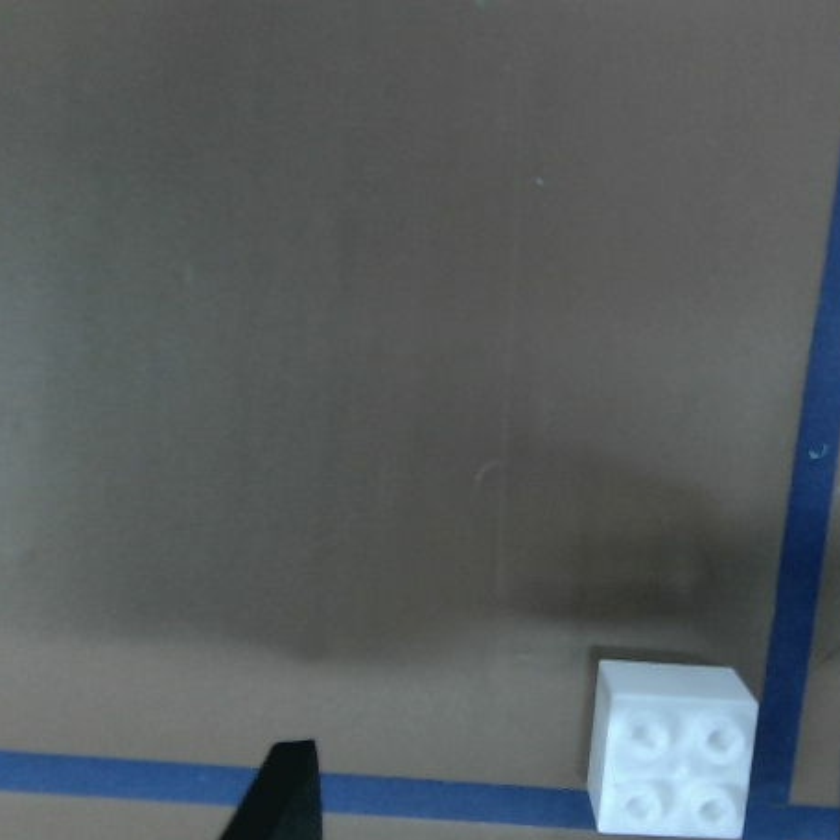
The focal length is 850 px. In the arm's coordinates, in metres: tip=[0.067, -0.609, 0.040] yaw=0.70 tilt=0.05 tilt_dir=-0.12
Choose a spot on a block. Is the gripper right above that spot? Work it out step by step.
Block: at (675, 748)
Spot straight below the gripper: (566, 668)
Offset right in the picture ~ 0.022 m
Offset up in the picture ~ -0.009 m
Picture right, in the arm's axes = (cos(yaw), sin(yaw)) = (cos(0.70), sin(0.70)) = (0.765, 0.644)
Picture up, in the arm's axes = (-sin(yaw), cos(yaw)) = (-0.644, 0.765)
Move = offset right * picture right + offset up * picture up = 0.022 * (0.765, 0.644) + (-0.009) * (-0.644, 0.765) = (0.023, 0.007) m
Target = tip + move = (0.067, -0.609) + (0.023, 0.007) = (0.090, -0.602) m
Distance to move = sqrt(0.023**2 + 0.007**2) = 0.024 m
Lined up (within 0.02 m)? 0.024 >= 0.02, so no
